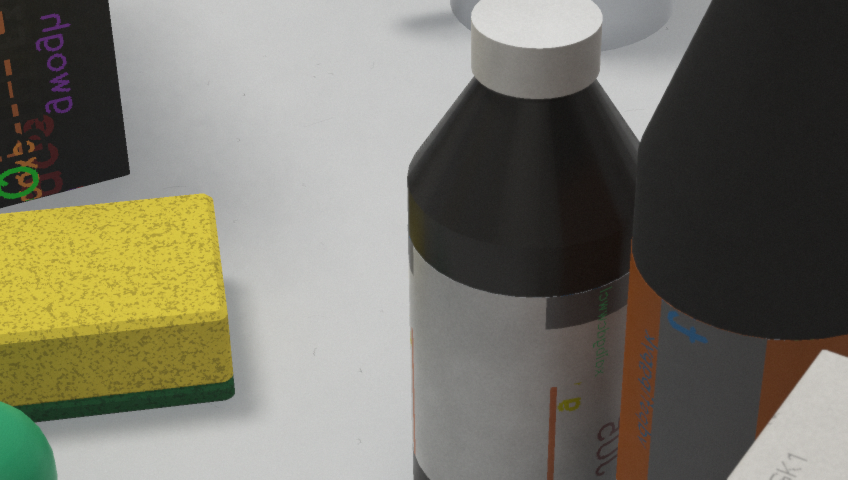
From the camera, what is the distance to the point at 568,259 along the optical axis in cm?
41.5

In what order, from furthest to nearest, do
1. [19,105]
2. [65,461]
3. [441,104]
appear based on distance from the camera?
[441,104], [19,105], [65,461]

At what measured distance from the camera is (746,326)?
14.09 inches

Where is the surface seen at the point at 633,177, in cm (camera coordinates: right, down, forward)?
(4.9, -1.5, 42.3)

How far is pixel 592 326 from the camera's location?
429 mm

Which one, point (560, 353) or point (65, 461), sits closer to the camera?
point (560, 353)

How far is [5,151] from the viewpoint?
0.59 meters

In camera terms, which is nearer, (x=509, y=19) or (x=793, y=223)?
(x=793, y=223)

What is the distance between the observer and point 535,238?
41.2 cm

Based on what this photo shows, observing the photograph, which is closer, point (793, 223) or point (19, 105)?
point (793, 223)

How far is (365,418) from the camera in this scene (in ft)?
1.69

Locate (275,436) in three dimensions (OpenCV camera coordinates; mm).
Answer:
(-42, 55, 510)

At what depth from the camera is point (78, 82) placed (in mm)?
593

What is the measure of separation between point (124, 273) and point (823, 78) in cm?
24.8

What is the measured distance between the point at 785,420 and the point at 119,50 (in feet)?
1.55

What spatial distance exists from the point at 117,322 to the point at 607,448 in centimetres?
14.2

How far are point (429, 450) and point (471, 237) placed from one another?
7.5 cm

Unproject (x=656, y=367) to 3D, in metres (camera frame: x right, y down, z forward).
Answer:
(0.049, 0.027, 0.380)

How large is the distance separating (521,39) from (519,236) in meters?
0.04

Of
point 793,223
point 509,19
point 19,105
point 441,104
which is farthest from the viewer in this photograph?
point 441,104

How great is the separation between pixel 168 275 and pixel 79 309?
1.10 inches

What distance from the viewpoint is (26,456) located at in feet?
1.49

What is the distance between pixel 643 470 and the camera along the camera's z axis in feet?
1.31
